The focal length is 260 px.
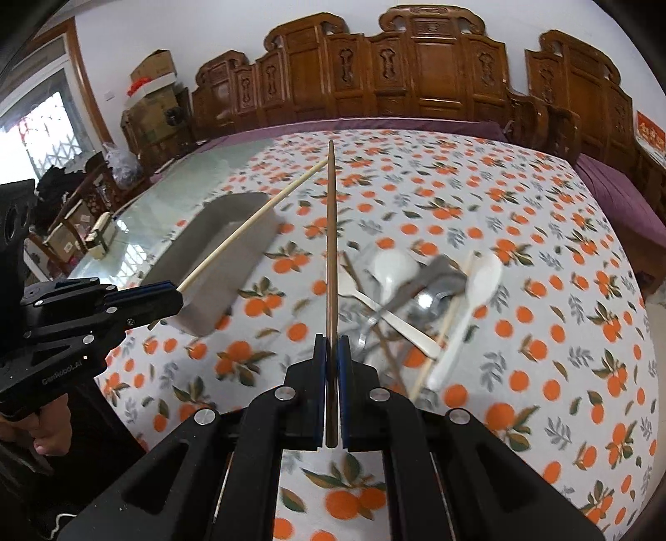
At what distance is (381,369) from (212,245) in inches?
12.41

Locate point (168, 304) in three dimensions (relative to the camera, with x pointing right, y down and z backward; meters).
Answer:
(-0.103, 0.015, -0.138)

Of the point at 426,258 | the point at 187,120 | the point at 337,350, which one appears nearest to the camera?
the point at 337,350

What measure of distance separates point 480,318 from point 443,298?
0.043 meters

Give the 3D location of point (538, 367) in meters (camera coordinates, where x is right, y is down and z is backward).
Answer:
(0.186, 0.078, -0.166)

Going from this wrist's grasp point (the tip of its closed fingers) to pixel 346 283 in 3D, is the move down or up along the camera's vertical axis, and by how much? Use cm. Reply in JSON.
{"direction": "up", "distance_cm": 3.4}

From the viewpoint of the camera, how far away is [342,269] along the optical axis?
28.9 cm

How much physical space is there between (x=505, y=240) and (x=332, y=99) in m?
1.276

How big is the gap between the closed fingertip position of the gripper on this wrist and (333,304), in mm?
25

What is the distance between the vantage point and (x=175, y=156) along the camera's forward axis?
1.476 m

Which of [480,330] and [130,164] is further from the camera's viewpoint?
[130,164]

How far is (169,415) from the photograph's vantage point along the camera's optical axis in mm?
201

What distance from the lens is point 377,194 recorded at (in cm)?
38.0

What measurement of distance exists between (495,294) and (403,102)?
1181mm

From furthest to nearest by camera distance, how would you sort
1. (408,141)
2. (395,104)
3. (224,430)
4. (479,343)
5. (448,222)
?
(395,104), (408,141), (448,222), (479,343), (224,430)

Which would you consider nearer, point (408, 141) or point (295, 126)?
point (408, 141)

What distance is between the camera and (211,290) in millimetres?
253

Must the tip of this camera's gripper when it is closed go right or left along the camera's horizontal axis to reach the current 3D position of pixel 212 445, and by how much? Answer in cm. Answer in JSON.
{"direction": "left", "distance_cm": 3.6}

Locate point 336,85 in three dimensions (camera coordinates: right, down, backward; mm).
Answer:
(24, -1031, -1070)

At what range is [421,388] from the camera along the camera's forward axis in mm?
186

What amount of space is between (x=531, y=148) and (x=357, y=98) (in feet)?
2.972

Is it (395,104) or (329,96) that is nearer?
(395,104)

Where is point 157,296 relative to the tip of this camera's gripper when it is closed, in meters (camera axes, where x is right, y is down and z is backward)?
(-0.108, -0.027, -0.002)

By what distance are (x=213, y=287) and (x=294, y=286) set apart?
0.091 m

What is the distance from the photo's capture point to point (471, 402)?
0.168 m

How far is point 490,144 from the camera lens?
0.471 meters

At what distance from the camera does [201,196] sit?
0.546 m
